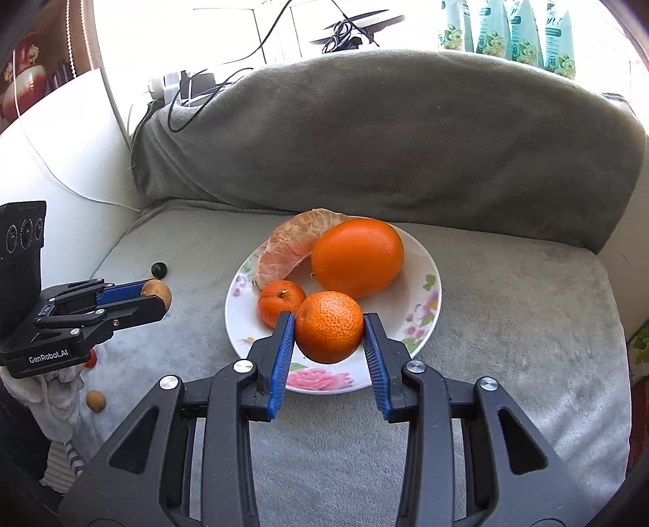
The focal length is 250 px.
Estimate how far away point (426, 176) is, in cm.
23.7
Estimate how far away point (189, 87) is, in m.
0.27
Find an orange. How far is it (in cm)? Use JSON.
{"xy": [357, 258], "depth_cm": 18.1}
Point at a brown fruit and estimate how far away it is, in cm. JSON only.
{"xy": [156, 288], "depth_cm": 15.1}
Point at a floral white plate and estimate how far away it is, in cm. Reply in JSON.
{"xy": [409, 306], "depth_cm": 18.5}
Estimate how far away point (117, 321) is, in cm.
11.5
